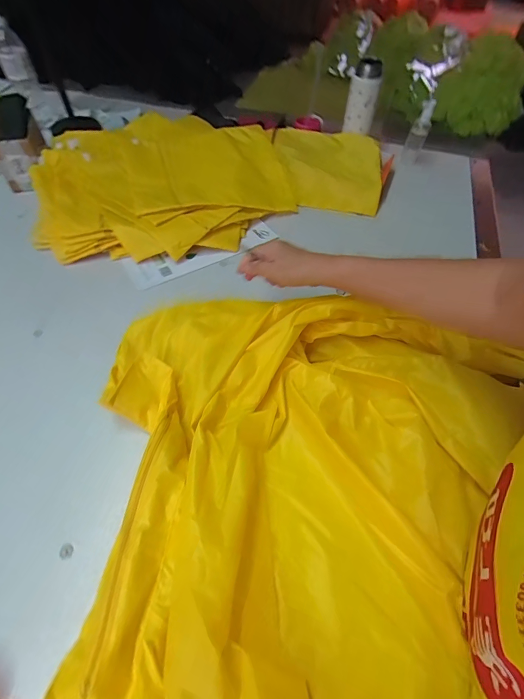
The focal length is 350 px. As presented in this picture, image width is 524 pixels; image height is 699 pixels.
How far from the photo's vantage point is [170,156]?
760 millimetres

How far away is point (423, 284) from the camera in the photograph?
1.249 feet

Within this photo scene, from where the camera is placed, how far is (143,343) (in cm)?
49.5

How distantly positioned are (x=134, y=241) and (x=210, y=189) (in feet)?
0.655

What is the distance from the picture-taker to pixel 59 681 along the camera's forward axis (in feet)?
0.992

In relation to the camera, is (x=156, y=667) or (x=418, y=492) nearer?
(x=156, y=667)

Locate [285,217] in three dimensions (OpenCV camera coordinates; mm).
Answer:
(50, -279, 732)

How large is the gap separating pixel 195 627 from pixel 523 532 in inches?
10.51

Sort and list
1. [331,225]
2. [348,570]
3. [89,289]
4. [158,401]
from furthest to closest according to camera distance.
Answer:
[331,225]
[89,289]
[158,401]
[348,570]

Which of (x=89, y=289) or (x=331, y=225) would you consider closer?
(x=89, y=289)

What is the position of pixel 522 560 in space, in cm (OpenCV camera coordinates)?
(15.6, 12.7, 20.9)

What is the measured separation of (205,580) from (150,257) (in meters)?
0.530

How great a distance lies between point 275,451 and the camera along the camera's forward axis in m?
0.440

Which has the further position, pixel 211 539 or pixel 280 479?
pixel 280 479

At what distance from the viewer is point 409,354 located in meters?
0.490

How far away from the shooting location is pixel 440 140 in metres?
2.240

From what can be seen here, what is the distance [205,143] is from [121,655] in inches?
33.57

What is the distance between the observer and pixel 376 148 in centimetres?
80.5

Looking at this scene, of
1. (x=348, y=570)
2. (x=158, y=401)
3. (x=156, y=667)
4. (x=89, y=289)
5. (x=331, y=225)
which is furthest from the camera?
(x=331, y=225)

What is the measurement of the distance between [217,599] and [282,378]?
0.250 metres

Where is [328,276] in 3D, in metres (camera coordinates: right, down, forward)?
(0.082, -0.090, 0.433)

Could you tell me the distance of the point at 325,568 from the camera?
0.374 meters

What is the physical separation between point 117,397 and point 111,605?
21.5 centimetres
